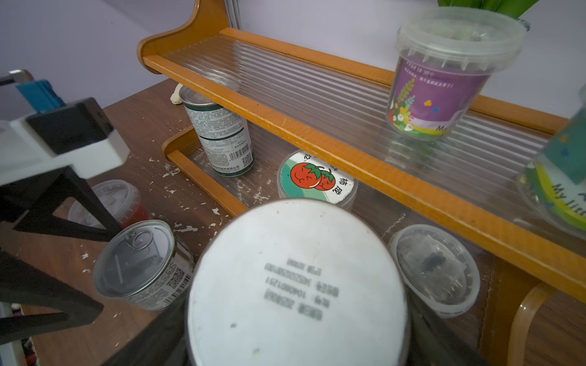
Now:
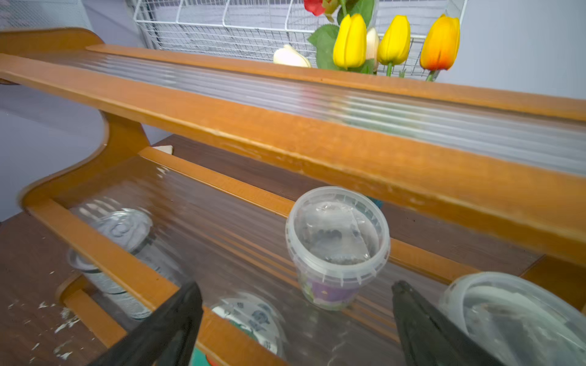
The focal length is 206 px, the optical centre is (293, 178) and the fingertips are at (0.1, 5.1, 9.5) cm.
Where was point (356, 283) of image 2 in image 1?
[480, 69]
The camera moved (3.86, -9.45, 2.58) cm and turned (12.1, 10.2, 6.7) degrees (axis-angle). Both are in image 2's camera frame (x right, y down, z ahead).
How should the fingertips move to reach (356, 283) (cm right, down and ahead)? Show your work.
Match in image 1: (480, 69)
Lens distortion: small, but non-square pixels can throw off triangulation
Estimated depth ≈ 11.2 cm
Right of the camera ≈ 3.4 cm
Down from the camera ≈ 5.3 cm
Offset = (right, down, depth) - fingertips = (3.4, 5.3, 11.2) - (0.1, 5.1, 9.5) = (3.3, 0.2, 1.7) cm
Between the fingers? maybe
